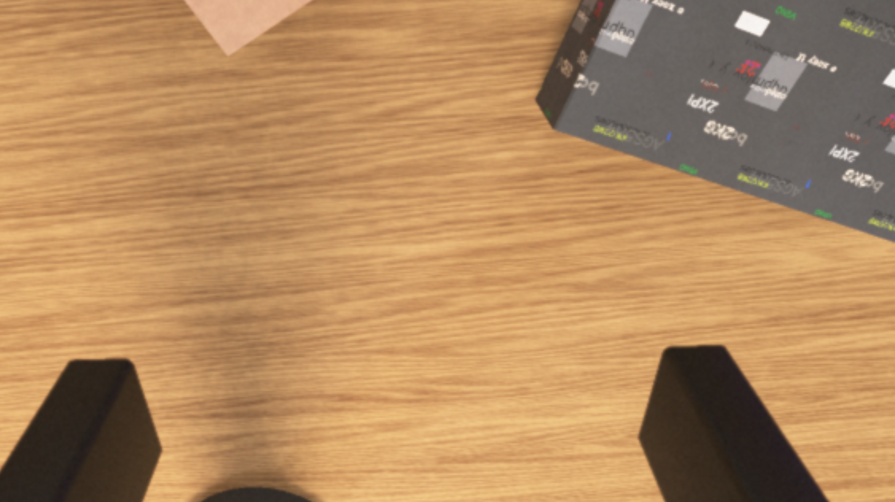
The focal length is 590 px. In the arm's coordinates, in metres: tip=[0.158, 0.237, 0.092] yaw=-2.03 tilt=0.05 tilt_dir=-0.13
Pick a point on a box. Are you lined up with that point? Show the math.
Box: at (787, 53)
Spot straight below the gripper: (402, 79)
Gap right in the image: about 0.123 m
Gap up in the image: about 0.017 m
Image right, in the arm's axes = (cos(yaw), sin(yaw)) = (cos(-2.03), sin(-2.03)) = (-0.443, -0.896)
Image up, in the arm's axes = (-sin(yaw), cos(yaw)) = (0.896, -0.443)
Move = gap right * image right + gap up * image up = 0.123 * (-0.443, -0.896) + 0.017 * (0.896, -0.443) = (-0.039, -0.118) m
Goal = tip + move = (0.158, 0.237) + (-0.039, -0.118) = (0.119, 0.119) m
Length of the move = sqrt((-0.039)^2 + (-0.118)^2) = 0.124 m
Lined up (within 0.02 m)? 0.124 >= 0.02, so no
